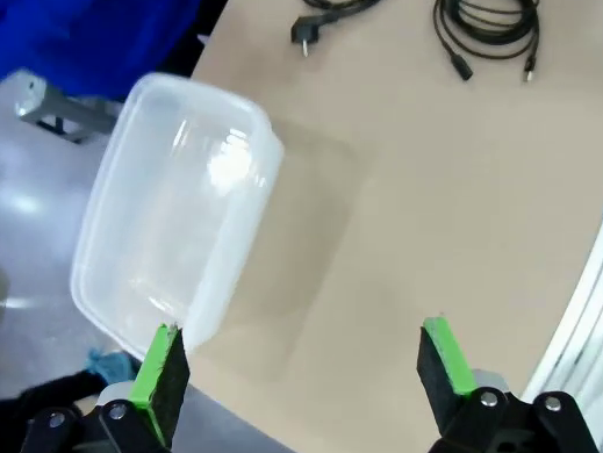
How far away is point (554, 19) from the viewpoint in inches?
16.89

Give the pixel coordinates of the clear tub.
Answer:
[184, 203]

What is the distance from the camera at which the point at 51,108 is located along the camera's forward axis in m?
1.53

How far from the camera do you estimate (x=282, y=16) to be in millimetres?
563

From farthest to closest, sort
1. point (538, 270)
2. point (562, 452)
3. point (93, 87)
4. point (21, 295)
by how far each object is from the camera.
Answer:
point (21, 295) → point (93, 87) → point (538, 270) → point (562, 452)

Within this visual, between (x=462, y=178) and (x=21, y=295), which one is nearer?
(x=462, y=178)

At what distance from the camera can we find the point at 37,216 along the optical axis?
204.2 centimetres

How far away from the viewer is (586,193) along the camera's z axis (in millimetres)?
414

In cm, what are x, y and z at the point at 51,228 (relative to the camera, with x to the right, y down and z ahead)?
(-133.9, 1.2, 198.9)

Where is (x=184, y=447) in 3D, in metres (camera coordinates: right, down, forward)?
(-0.521, 0.983, 1.647)

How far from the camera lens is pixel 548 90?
43.3cm

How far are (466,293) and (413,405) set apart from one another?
15.4 centimetres

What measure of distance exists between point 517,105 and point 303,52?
0.950 feet

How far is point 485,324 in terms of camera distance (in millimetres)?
451

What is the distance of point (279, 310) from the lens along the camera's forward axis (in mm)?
542

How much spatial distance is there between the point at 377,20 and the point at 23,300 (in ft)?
7.99

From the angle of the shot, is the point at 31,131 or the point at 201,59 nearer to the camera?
the point at 201,59

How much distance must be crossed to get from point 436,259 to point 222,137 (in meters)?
0.33
